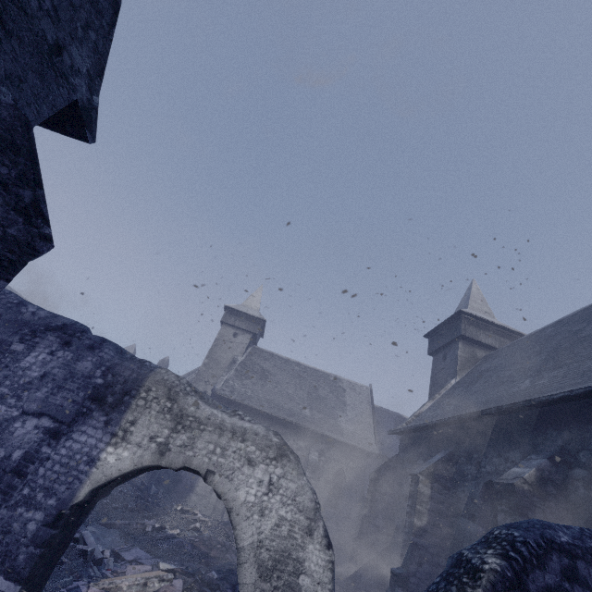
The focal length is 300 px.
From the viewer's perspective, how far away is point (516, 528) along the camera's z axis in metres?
4.05

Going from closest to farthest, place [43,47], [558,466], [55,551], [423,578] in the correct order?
1. [43,47]
2. [55,551]
3. [558,466]
4. [423,578]

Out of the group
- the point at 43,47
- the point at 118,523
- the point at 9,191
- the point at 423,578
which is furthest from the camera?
the point at 118,523

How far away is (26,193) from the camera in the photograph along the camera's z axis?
3.91 meters

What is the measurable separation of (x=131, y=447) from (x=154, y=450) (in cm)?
39

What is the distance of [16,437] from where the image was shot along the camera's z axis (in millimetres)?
5000

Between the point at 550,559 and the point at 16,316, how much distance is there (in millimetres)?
9652

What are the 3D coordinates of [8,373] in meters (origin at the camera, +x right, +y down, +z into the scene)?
(-5.33, 1.43, 5.49)

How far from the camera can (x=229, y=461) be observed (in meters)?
4.97

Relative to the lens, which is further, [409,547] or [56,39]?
[409,547]

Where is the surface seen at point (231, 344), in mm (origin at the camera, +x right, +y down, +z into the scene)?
(-6030, 4555, 27766)

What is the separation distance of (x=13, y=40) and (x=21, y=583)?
7171mm

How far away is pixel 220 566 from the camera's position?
955 centimetres

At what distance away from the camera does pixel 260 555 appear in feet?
14.2

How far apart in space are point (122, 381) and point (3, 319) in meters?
2.97

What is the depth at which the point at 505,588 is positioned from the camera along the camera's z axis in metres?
3.44

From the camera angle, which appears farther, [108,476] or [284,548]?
[108,476]

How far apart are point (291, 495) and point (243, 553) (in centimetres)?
100

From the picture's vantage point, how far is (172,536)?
11.0 meters

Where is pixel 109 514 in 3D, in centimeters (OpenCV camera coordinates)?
(-690, 810, 1095)

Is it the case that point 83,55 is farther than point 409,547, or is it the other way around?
point 409,547

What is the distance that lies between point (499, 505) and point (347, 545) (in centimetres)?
1692

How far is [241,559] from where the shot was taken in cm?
430
